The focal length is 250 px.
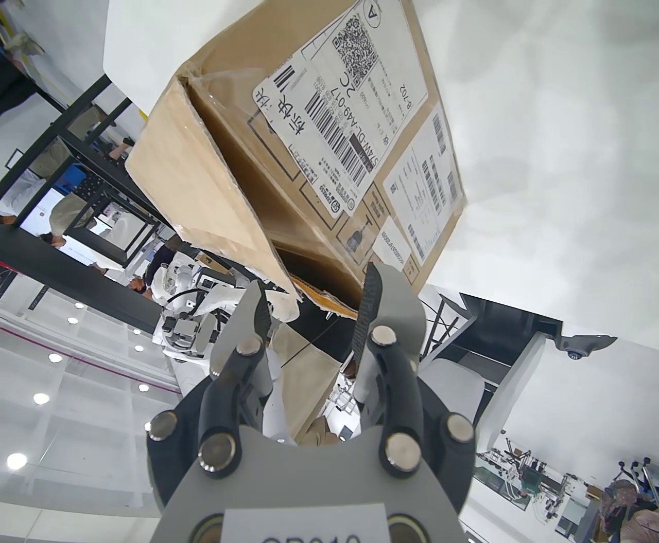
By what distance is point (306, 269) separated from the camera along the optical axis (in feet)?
0.661

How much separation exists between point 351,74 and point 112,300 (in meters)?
0.924

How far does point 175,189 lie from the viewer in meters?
0.199

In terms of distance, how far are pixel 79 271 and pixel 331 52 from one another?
101.8 centimetres

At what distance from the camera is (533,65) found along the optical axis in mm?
140

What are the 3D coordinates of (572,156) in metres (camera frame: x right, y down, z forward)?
(0.187, -0.086, 0.170)

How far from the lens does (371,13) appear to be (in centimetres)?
12.9

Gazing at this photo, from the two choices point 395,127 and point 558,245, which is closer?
point 395,127

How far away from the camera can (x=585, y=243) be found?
224 mm

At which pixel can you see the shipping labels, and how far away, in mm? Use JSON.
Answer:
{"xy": [356, 103], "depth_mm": 139}

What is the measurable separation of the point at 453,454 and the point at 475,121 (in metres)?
0.234

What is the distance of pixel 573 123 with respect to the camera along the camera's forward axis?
15.3 centimetres

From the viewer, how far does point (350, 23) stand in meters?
0.123

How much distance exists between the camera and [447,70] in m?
0.173

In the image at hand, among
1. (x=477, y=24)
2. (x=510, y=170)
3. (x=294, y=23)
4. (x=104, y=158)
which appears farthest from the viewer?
(x=104, y=158)

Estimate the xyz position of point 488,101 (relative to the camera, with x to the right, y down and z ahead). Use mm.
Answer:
(124, -128, 176)

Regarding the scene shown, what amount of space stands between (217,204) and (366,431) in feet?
0.466

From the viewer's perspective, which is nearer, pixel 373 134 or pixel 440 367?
pixel 373 134
